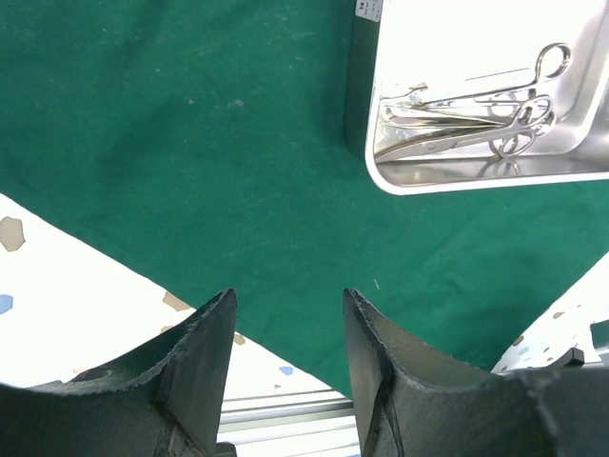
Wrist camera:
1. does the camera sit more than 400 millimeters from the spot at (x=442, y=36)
no
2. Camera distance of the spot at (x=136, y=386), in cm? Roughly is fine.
It's roughly 6 centimeters from the lens.
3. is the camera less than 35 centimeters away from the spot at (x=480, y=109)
yes
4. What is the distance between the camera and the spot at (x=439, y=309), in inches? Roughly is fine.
About 13 inches.
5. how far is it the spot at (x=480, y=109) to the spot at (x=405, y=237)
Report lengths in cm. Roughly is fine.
Close to 10 centimeters.
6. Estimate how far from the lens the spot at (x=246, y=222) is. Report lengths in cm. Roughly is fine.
About 23 centimeters.
